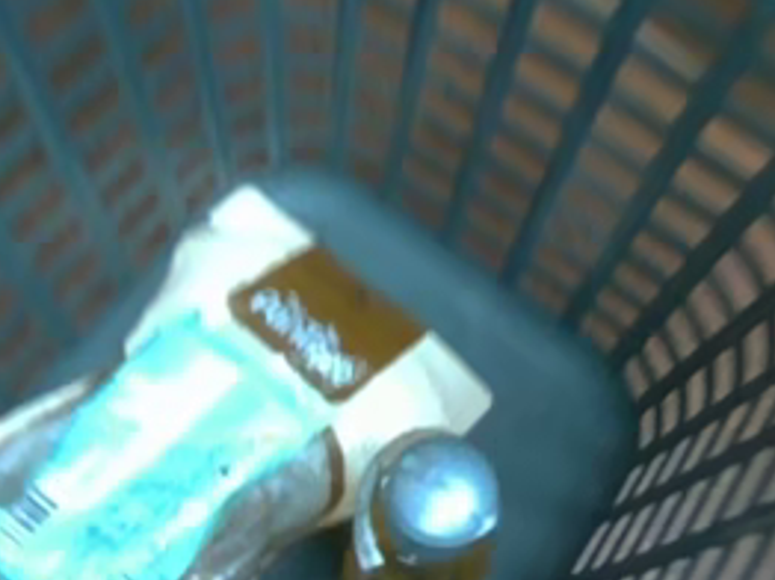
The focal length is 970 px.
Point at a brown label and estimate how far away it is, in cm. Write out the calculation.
Pixel: (309, 309)
Edges: (269, 270), (379, 368)
Apparent span = sqrt((379 - 269)^2 + (368 - 270)^2) = 147 px
Actual span ≈ 6.6 cm
Distance from the camera = focal length * actual span / apparent span = 970 * 6.6 / 147 = 43.6 cm
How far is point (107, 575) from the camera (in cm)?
33.3
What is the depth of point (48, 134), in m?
0.323
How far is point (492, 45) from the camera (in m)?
0.343
